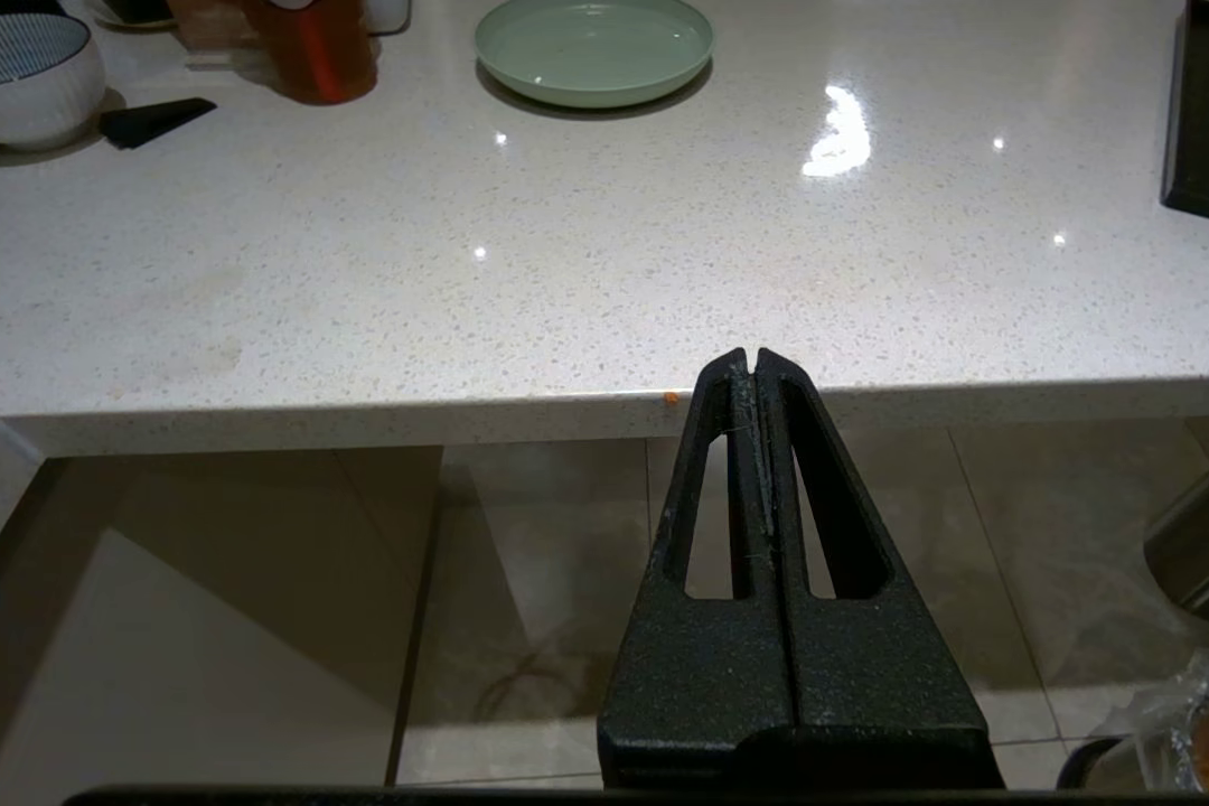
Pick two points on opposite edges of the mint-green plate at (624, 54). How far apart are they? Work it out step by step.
Physical size ≈ 19.0 cm
Edges: (477, 54), (711, 54)
Size in the image = 711 − 477 = 234 px
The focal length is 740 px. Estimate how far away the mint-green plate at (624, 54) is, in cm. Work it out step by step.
Distance = focal length × physical size / size in the image = 740 × 19.0 / 234 = 60.1 cm
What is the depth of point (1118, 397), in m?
0.423
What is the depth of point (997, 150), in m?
0.559
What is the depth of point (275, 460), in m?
0.694
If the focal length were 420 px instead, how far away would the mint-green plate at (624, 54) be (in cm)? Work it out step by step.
Distance = focal length × physical size / size in the image = 420 × 19.0 / 234 = 34.1 cm
